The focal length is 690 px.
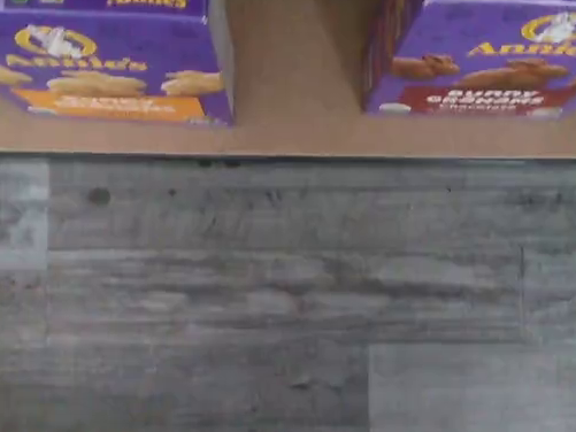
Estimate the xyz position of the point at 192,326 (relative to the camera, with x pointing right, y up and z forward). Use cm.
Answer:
(-7.4, -8.6, 53.9)

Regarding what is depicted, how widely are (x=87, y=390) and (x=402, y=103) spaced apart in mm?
317

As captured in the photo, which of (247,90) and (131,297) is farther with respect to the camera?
(131,297)

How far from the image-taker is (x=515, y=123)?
48.8 cm

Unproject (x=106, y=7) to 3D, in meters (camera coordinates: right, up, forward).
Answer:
(-0.073, 0.083, 0.283)

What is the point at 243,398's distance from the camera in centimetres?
53.4

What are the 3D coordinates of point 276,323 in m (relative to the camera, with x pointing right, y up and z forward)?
(-0.009, -0.084, 0.540)

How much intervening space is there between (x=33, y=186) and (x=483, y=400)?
38.8cm

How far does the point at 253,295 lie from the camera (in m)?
0.542

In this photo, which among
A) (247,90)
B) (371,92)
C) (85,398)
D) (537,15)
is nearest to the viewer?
(537,15)

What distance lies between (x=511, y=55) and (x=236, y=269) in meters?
0.275

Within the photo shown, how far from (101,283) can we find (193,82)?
0.754ft

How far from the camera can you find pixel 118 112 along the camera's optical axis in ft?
1.443

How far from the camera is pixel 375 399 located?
53.6 centimetres

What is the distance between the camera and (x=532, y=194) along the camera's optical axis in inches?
21.81

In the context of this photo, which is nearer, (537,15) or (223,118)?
(537,15)

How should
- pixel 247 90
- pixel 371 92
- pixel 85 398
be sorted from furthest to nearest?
pixel 85 398, pixel 247 90, pixel 371 92

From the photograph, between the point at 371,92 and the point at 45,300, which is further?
the point at 45,300

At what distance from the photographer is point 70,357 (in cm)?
53.4

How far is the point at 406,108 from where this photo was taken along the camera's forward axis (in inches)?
18.04

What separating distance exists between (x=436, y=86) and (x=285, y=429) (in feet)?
0.937

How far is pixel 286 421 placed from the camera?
1.749ft

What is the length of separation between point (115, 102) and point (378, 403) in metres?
0.299
